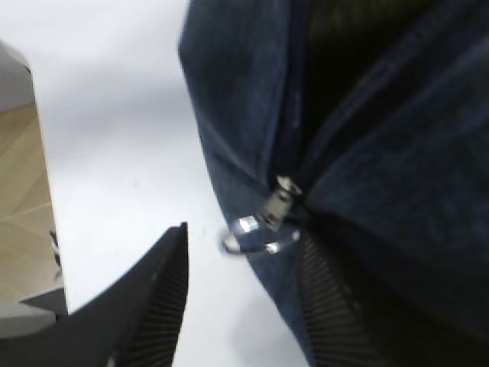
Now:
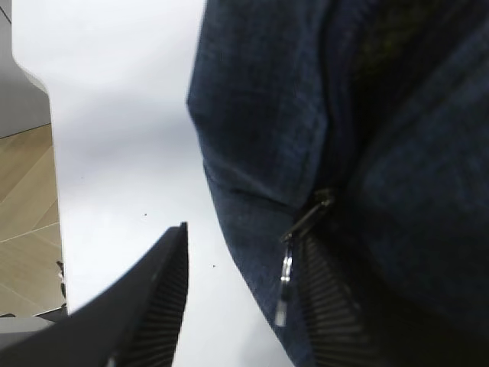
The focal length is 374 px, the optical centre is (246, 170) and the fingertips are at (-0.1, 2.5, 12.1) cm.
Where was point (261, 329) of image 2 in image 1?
[257, 297]
